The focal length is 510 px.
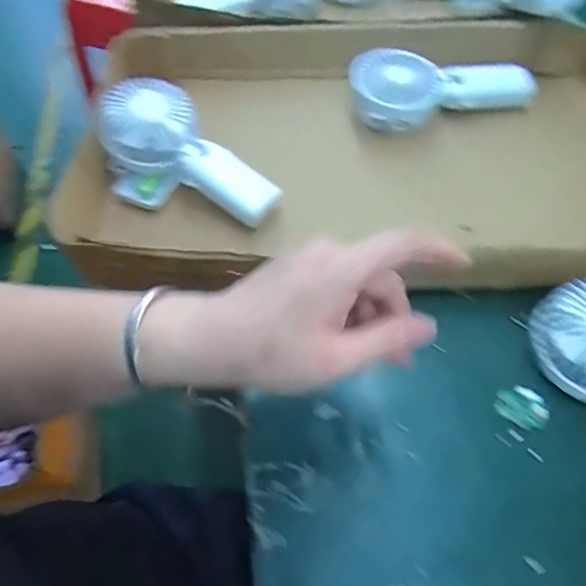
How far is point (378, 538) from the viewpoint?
339 mm

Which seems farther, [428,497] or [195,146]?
[195,146]

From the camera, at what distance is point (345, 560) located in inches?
13.11

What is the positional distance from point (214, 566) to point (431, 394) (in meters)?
0.214

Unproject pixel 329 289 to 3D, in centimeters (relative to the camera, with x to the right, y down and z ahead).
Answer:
(1.8, -0.2, 25.3)

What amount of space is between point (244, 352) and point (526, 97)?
1.457ft

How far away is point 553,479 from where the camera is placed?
35.4 cm

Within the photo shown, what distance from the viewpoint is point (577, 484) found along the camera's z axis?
0.351m

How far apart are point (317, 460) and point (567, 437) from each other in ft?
0.599

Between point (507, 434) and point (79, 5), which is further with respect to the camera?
point (79, 5)

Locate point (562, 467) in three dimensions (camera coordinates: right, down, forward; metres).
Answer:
(0.189, 0.123, 0.358)

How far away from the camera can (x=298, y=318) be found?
0.254m

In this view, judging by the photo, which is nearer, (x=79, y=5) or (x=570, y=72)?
(x=570, y=72)

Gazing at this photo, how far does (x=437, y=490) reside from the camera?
355 millimetres

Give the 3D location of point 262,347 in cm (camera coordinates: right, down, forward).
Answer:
(-1.5, 2.8, 25.6)

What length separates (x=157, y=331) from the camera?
0.270 metres

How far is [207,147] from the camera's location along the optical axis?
0.468 meters

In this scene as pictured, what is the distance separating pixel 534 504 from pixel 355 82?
1.328 feet

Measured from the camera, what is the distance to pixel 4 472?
95.2cm

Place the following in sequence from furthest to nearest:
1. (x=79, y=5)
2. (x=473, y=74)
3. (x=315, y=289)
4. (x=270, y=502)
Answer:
1. (x=79, y=5)
2. (x=473, y=74)
3. (x=270, y=502)
4. (x=315, y=289)

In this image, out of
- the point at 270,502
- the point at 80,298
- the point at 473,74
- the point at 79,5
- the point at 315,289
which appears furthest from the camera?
the point at 79,5

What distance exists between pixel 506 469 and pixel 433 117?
355 millimetres

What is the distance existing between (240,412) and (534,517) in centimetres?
21.4
